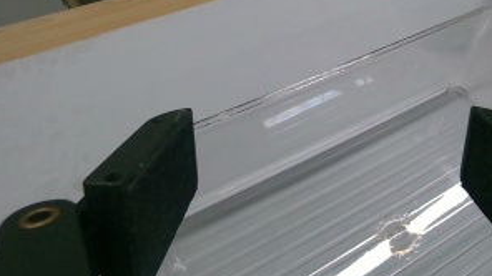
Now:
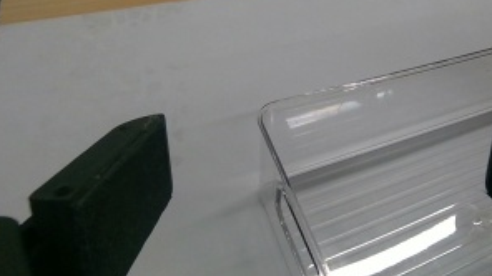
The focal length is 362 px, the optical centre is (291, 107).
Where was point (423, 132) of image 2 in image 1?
[338, 142]
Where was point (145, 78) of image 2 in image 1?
[47, 128]
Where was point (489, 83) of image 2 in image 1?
[412, 77]
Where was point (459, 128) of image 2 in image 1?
[378, 132]
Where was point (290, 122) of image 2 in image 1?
hidden
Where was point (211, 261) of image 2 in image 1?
out of view
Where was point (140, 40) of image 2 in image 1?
[45, 87]
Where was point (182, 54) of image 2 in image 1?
[88, 95]
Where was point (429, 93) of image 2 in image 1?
[348, 98]
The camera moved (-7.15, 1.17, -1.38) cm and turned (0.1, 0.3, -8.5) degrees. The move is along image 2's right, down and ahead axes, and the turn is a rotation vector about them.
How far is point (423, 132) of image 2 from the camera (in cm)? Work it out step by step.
Match in image 1: (338, 142)
Lens distortion: small
With the camera's turn undone = (338, 142) rotated by (-0.1, -0.3, 8.5) degrees = (330, 149)
Disparity in x = 330 − 423 = -93 px
Pixels from centre = 330 − 291 = 39 px
Depth = (focal length × move right − pixels from centre × move ahead) ÷ disparity = (362 × (-7.15) − 39 × (-1.38)) ÷ (-93) = (-2588.3 − (-53.82)) ÷ (-93) = -2534.48 ÷ (-93) = 27.3 cm
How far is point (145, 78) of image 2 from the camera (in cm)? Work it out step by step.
Match in image 1: (47, 128)
Lens distortion: small
With the camera's turn undone = (47, 128) rotated by (-0.1, -0.3, 8.5) degrees = (44, 92)
Disparity in x = 44 − 145 = -101 px
Pixels from centre = 44 − 291 = -247 px
Depth = (focal length × move right − pixels from centre × move ahead) ÷ disparity = (362 × (-7.15) − (-247) × (-1.38)) ÷ (-101) = (-2588.3 − 340.86) ÷ (-101) = -2929.16 ÷ (-101) = 29.0 cm
